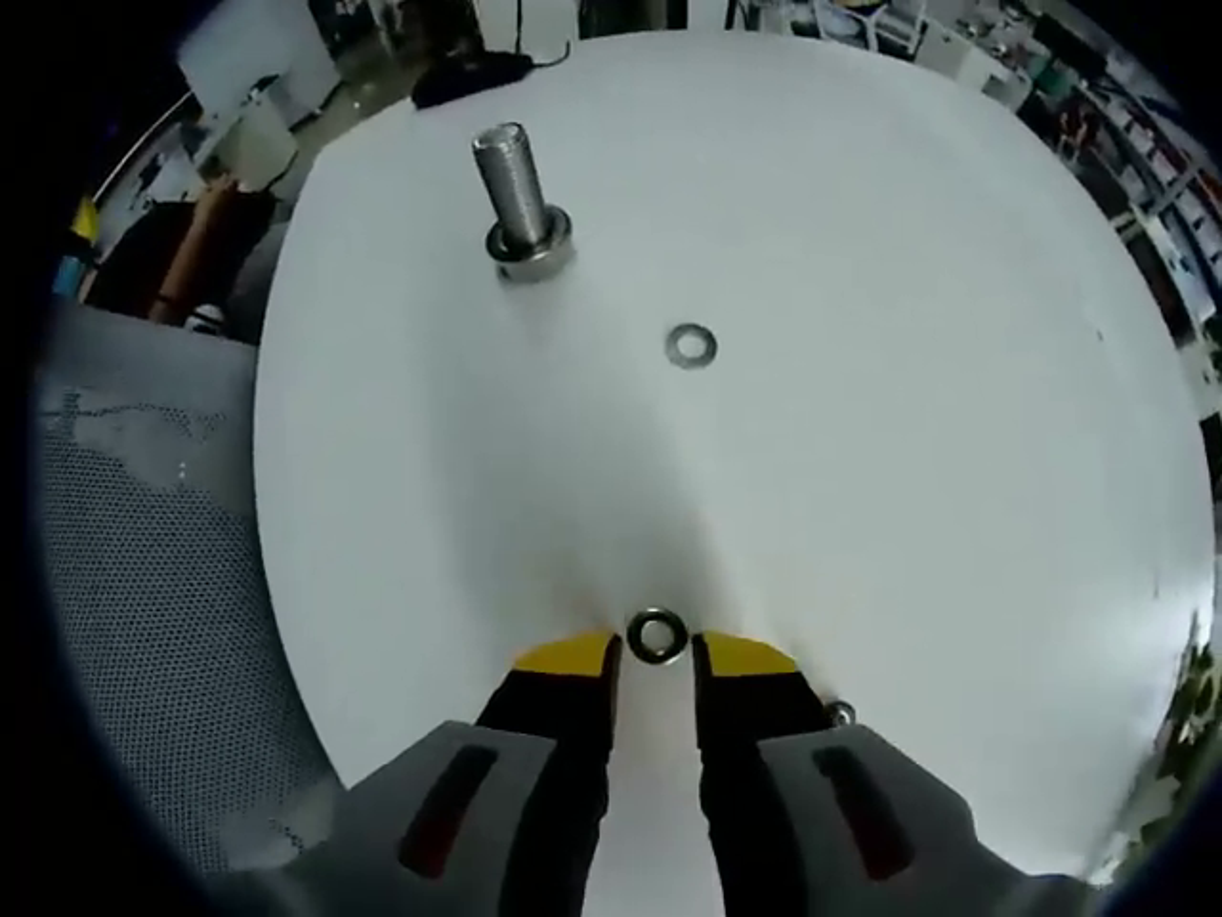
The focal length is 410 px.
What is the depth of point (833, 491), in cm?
13.3
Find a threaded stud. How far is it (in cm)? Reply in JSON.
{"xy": [514, 193], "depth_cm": 11.7}
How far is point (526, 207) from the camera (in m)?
0.125
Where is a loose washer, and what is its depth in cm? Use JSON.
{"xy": [690, 348], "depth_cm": 14.7}
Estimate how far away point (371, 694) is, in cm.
11.6
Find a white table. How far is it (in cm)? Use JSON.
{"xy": [917, 383], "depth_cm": 14.3}
